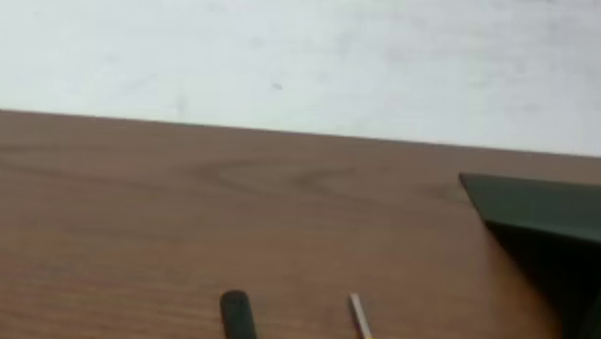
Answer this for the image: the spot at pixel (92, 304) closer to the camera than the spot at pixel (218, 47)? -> yes
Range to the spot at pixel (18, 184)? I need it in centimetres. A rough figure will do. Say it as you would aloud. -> forty-eight centimetres
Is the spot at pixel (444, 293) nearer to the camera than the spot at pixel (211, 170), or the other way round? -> the spot at pixel (444, 293)
